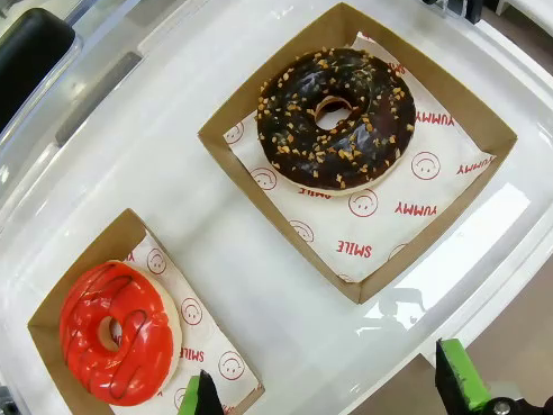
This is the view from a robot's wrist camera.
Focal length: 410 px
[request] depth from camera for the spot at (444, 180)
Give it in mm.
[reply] ~226 mm
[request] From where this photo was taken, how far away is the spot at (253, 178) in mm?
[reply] ~247 mm
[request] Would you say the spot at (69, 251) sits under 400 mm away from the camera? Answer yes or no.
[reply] yes
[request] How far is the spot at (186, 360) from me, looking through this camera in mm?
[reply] ~244 mm
